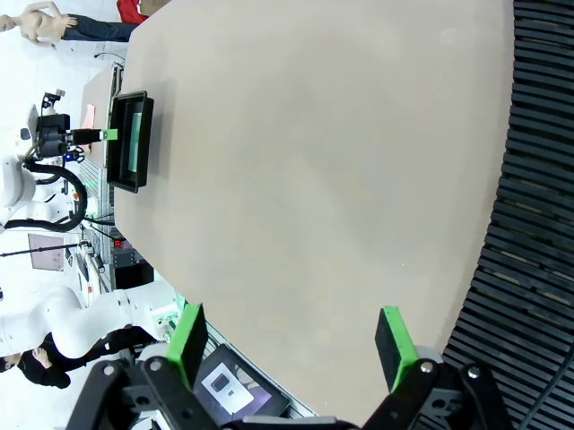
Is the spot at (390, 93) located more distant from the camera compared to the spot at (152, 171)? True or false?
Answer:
false
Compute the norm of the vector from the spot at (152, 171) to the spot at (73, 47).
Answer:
308.1 cm
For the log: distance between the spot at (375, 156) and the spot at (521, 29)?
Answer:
16.3 cm
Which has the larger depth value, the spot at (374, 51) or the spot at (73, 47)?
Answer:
the spot at (73, 47)
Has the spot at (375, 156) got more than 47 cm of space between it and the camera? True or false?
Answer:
false
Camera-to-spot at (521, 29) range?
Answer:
14.2 cm
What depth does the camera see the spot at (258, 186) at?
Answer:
38.0 cm
